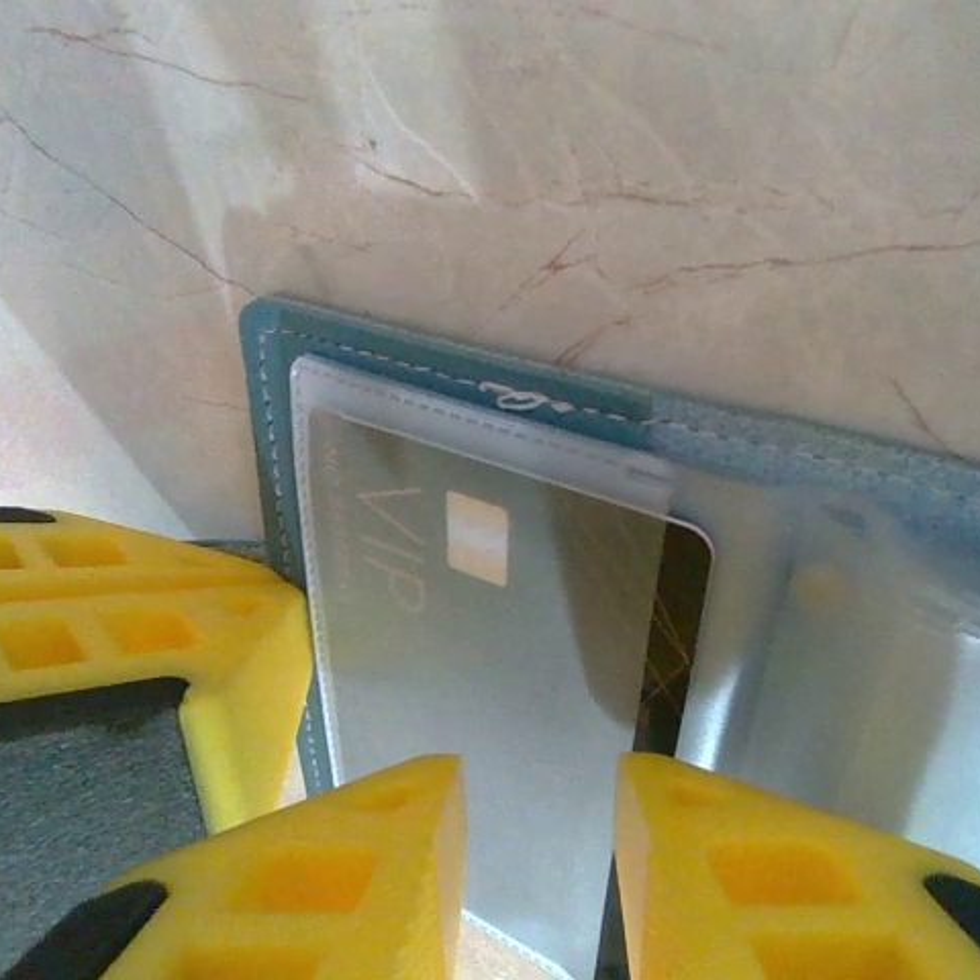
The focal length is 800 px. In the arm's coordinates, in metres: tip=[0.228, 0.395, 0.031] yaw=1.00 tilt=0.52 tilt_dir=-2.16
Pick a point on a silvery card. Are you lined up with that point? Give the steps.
Silvery card: pixel (495, 676)
Going straight down, the gripper lands at: (586, 728)
Gap right in the picture: about -0.014 m
Gap up in the picture: about 0.003 m
Picture right, in the arm's axes = (cos(yaw), sin(yaw)) = (cos(1.00), sin(1.00)) = (0.540, 0.841)
Picture up, in the arm's axes = (-sin(yaw), cos(yaw)) = (-0.841, 0.540)
Move = gap right * picture right + gap up * picture up = -0.014 * (0.540, 0.841) + 0.003 * (-0.841, 0.540) = (-0.010, -0.010) m
Target = tip + move = (0.228, 0.395) + (-0.010, -0.010) = (0.218, 0.385) m
Length of the move = sqrt((-0.010)^2 + (-0.010)^2) = 0.014 m
Lined up (within 0.02 m)? 0.014 < 0.02, so yes
